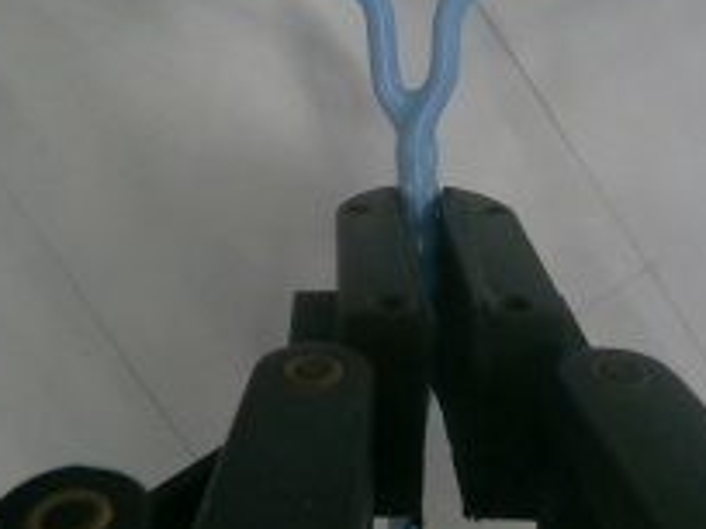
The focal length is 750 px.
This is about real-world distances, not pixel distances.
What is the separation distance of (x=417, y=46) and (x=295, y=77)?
2.3 centimetres

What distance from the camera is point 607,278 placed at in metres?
0.140

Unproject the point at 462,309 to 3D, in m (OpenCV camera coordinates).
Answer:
(0.012, 0.005, 0.083)

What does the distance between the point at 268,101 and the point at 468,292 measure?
6.9 centimetres

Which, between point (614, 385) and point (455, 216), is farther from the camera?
point (455, 216)

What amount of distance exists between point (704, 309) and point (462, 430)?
0.080 metres

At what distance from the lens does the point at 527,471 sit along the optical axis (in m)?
0.079

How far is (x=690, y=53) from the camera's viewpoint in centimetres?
13.2

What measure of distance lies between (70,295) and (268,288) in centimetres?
3.8

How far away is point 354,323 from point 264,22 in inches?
3.02

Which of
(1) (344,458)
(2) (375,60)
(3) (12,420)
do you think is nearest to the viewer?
(1) (344,458)

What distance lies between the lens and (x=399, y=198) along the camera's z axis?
0.342ft

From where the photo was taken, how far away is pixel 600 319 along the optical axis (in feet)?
0.463

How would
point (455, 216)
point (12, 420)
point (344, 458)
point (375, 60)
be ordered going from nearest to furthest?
1. point (344, 458)
2. point (455, 216)
3. point (375, 60)
4. point (12, 420)

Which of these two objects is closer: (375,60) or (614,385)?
(614,385)

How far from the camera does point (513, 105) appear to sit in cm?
13.5

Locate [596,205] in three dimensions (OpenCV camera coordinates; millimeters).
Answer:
(45, -11, 137)

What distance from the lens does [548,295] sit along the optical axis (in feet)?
0.259

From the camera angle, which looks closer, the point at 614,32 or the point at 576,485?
the point at 576,485

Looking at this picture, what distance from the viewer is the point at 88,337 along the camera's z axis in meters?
0.144

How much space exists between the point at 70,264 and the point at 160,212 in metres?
0.020

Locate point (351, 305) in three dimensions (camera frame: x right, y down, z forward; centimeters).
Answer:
(0.0, 0.4, 7.8)

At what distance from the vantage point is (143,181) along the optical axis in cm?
13.8
